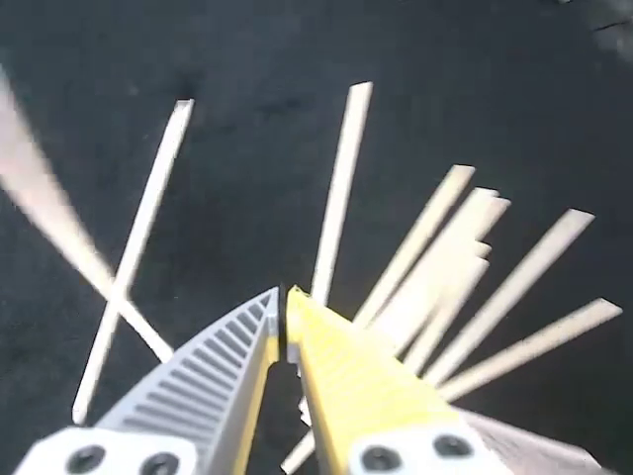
estimated depth of pixel (x=601, y=348) (m): 0.31
3D distance between the loose chopsticks located at (x=341, y=189) and pixel (x=395, y=212) (m): 0.04
pixel (x=171, y=172) to pixel (x=272, y=269) dist (m): 0.09
pixel (x=425, y=176) to pixel (x=241, y=191) dist (m): 0.12
straight-line distance pixel (x=540, y=324) to pixel (x=601, y=348) (m): 0.05
the loose chopsticks located at (x=341, y=189) distance from lens (m): 0.29
pixel (x=241, y=191) camera distance (m): 0.29
